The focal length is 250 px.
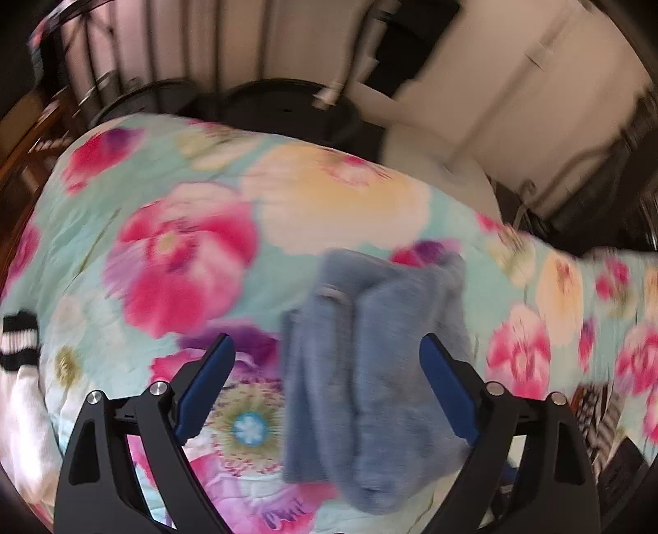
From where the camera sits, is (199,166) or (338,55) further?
(338,55)

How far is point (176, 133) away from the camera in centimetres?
31.0

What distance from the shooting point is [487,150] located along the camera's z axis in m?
0.64

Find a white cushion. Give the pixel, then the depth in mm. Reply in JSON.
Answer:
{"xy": [432, 164], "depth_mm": 554}

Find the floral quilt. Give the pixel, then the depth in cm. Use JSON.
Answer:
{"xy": [197, 247], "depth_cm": 25.4}

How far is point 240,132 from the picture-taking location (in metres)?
0.34

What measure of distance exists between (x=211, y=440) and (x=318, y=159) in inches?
14.43

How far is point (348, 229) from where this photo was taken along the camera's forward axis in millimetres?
312

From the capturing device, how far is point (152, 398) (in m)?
0.06

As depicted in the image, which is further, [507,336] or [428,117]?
[428,117]

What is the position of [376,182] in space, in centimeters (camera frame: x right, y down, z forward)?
(7.0, -12.3, 34.3)

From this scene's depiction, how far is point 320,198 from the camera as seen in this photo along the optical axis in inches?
12.40

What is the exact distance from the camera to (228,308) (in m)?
0.24

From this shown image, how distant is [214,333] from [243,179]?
7.66 inches

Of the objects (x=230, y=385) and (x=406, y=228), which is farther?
(x=406, y=228)

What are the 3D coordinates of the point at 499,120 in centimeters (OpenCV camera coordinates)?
(52.0, -44.7, 53.1)

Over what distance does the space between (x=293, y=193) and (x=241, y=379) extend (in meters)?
0.22

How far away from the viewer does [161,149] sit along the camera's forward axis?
29.4 cm

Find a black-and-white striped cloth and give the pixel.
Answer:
[600, 414]

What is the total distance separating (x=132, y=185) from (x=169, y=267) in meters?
0.16
